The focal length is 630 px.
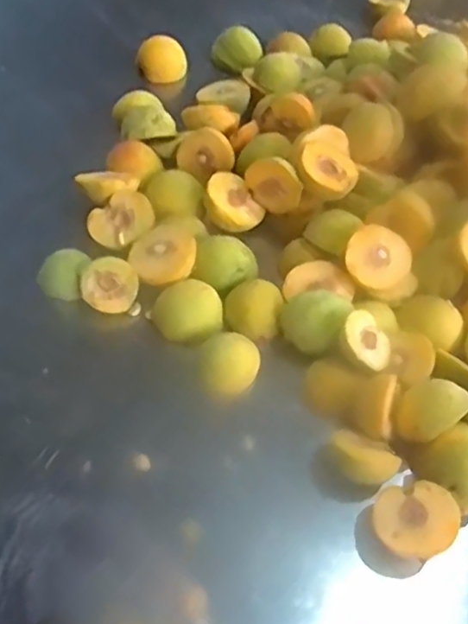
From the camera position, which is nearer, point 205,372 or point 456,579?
point 456,579

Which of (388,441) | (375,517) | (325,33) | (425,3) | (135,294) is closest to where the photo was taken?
(375,517)

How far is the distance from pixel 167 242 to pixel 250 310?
10.1 centimetres

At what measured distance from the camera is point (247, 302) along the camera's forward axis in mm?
578

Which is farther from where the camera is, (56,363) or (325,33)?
(325,33)

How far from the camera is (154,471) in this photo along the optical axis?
18.71 inches

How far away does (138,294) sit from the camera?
58.0 cm

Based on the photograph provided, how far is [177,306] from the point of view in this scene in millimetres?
565

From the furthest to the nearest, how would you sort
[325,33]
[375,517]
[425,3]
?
[425,3], [325,33], [375,517]

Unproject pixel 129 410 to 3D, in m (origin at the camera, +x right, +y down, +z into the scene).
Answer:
(-0.086, 0.082, 0.507)

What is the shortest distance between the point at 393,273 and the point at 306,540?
0.26m

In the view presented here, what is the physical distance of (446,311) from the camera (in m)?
0.57

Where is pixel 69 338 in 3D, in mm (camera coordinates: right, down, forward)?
(-143, 25, 550)

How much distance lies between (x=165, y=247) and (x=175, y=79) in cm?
31.8

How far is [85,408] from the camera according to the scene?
50.8cm

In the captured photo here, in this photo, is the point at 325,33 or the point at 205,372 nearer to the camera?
the point at 205,372

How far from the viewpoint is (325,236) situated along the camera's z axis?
2.024ft

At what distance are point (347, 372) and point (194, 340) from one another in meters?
0.14

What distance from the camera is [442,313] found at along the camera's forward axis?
1.876 feet

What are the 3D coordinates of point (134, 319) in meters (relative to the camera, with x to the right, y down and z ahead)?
(-0.091, 0.009, 0.576)

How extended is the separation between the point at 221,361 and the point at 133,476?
0.12 m

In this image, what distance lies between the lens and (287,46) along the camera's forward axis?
87.0 cm

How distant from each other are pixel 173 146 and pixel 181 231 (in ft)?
0.45
